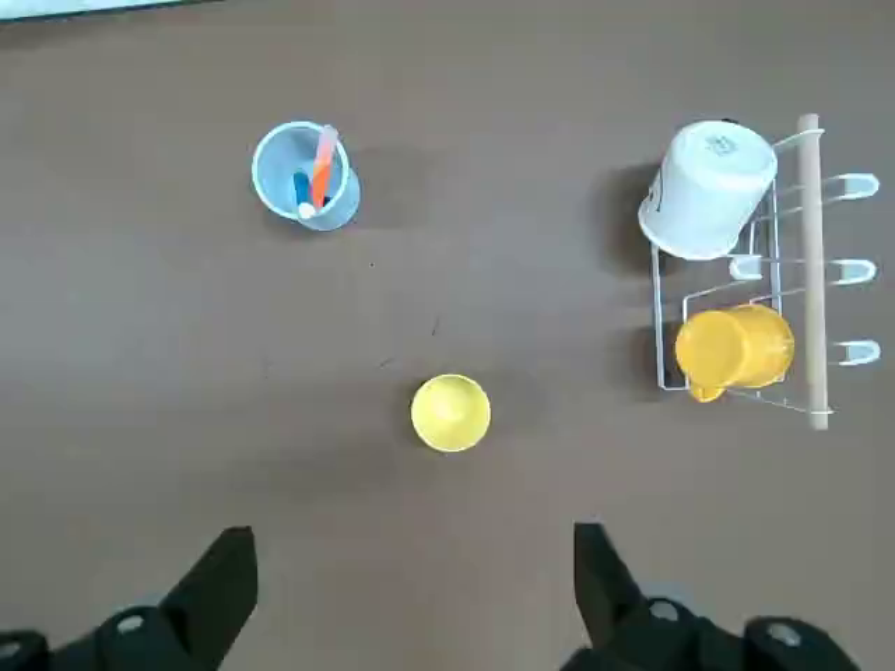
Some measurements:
Name the side of the blue cup at 287,150 where the yellow IKEA cup at 741,345 is, right or left.
right
Pushing the yellow IKEA cup at 741,345 from its right side in the image, would it travel toward the edge or the middle of the photo?
the middle
Reading the image from its top edge downward, does the blue cup at 287,150 come after the yellow IKEA cup at 741,345?
no
